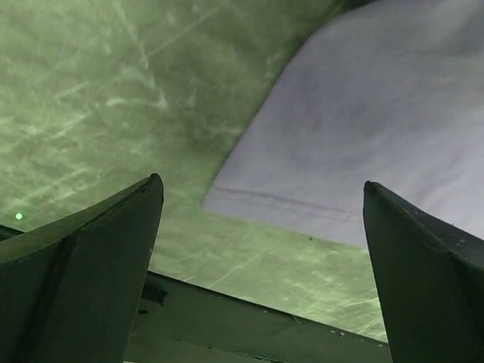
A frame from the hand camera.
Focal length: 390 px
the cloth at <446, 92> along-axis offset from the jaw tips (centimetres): 4.2
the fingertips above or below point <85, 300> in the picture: above
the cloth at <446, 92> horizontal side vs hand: right
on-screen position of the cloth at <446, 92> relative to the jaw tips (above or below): above
